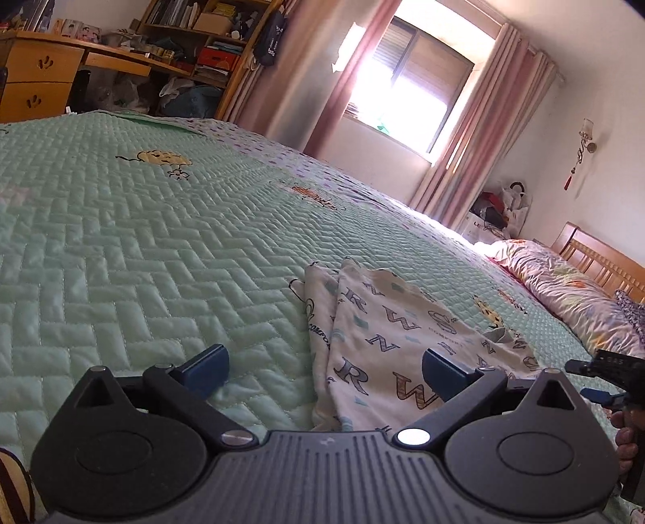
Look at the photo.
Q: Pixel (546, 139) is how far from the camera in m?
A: about 1.99 meters
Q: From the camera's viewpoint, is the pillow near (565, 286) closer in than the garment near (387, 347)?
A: no
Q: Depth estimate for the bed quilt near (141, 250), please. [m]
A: about 0.19 meters
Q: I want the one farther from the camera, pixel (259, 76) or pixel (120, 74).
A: pixel (259, 76)
